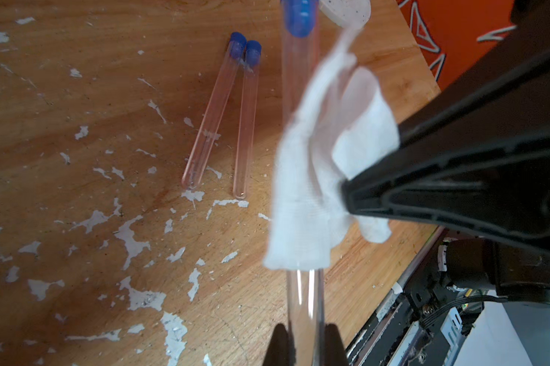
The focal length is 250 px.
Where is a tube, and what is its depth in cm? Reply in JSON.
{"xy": [236, 46], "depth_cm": 25.7}
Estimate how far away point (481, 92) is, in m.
0.067
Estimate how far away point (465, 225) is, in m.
0.089
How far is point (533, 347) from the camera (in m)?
0.452
